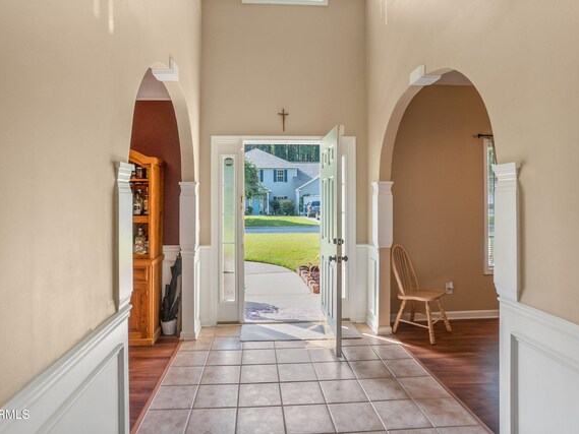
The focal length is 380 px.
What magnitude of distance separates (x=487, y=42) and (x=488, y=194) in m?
3.03

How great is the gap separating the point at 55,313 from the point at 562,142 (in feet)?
6.76

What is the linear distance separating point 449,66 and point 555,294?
63.4 inches

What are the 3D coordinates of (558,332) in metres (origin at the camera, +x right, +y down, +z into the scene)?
(1.13, 0.49, 1.66)

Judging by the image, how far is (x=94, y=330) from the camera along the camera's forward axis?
60.7 inches

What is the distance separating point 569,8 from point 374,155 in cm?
270

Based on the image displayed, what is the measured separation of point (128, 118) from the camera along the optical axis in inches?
76.8

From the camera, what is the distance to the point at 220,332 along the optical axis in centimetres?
420

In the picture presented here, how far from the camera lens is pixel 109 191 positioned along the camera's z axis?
5.59 feet

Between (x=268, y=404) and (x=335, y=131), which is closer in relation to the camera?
(x=268, y=404)

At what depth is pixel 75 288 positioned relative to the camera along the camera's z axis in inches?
55.2

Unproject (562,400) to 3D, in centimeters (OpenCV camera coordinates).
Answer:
(115, 78, 166)

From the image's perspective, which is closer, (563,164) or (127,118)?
(563,164)

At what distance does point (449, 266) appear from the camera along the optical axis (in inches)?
186

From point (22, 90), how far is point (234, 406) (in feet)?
7.81

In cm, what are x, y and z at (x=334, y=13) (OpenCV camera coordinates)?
(52, -238, 449)

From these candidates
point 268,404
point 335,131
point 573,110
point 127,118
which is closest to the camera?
point 573,110

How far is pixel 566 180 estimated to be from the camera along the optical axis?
63.8 inches

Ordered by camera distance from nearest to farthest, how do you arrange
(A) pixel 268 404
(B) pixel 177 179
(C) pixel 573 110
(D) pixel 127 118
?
(C) pixel 573 110, (D) pixel 127 118, (A) pixel 268 404, (B) pixel 177 179

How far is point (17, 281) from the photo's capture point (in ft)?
3.46

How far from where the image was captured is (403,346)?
12.7ft

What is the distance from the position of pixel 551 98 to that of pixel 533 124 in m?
0.15

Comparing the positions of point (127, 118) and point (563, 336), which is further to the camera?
point (127, 118)
